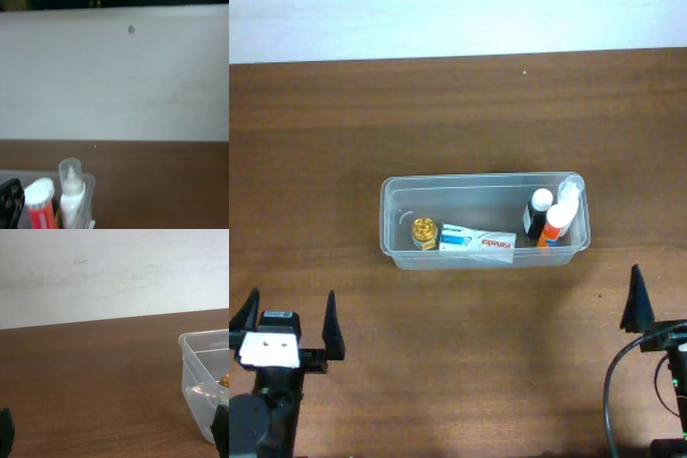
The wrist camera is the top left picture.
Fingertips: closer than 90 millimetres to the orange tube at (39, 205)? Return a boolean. false
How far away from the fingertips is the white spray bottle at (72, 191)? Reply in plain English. Right now, the white spray bottle at (72, 191) is 222 millimetres from the gripper tips.
